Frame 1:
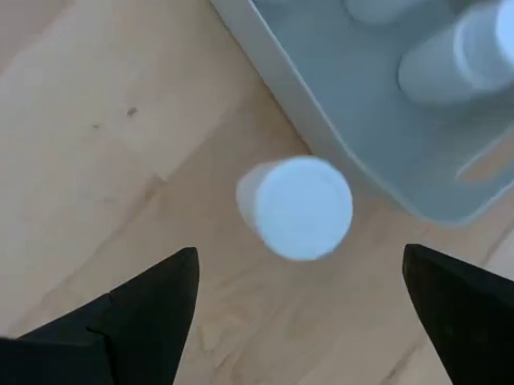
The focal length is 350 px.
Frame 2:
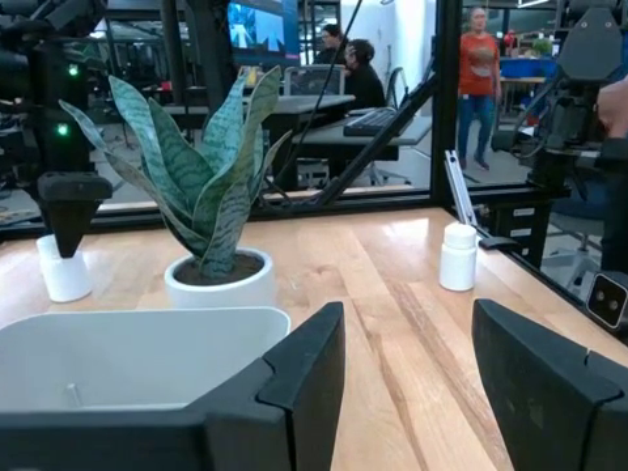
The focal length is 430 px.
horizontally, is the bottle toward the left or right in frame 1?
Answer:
right
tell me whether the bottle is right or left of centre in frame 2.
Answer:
right
